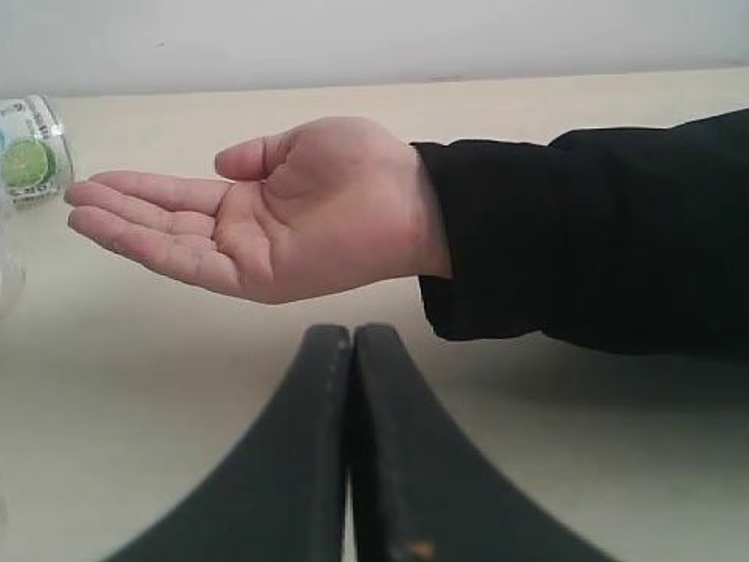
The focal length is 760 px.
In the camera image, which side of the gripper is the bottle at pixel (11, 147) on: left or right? left
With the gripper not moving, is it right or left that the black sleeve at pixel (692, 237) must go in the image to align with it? left
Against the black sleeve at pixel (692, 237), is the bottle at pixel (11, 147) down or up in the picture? up
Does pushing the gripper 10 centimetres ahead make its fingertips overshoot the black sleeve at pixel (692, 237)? Nope
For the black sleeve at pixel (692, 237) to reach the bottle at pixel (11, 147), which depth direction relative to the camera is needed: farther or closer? farther
